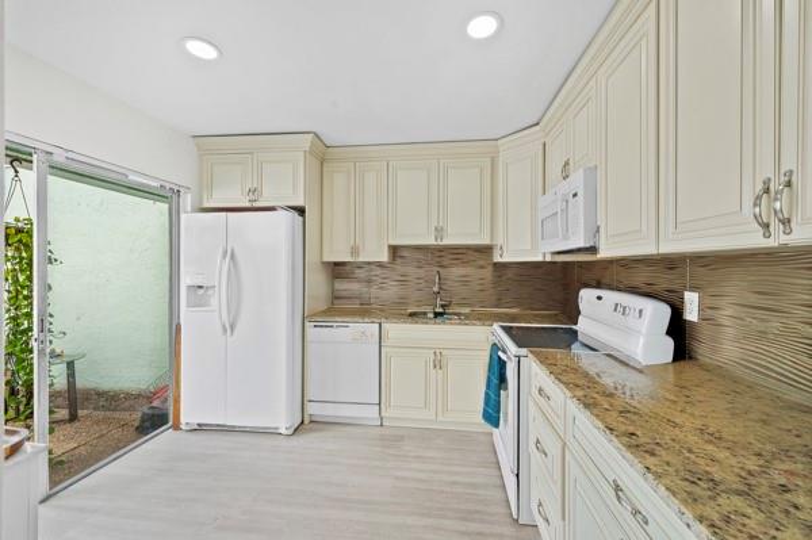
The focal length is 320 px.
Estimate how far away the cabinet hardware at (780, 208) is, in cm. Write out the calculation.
Edge pixels: (786, 169), (784, 235)
Actual size ≈ 15.3 cm
Size in the image = √((786 - 784)² + (235 - 169)²) = 66 px
Distance from the camera = focal length × actual size / size in the image = 320 × 15.3 / 66 = 74.2 cm
